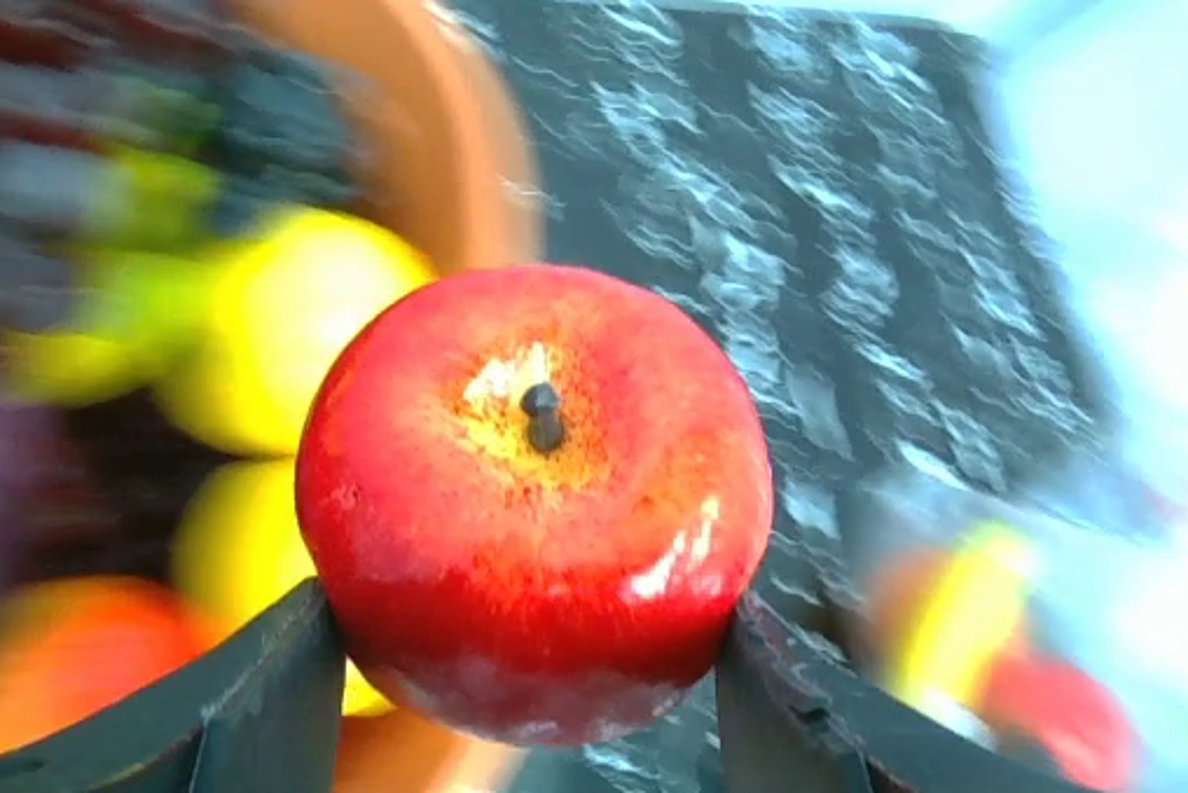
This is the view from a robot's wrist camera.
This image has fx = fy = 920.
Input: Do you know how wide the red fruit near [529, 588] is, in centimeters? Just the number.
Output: 6.7
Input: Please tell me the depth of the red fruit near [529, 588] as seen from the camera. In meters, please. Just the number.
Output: 0.117
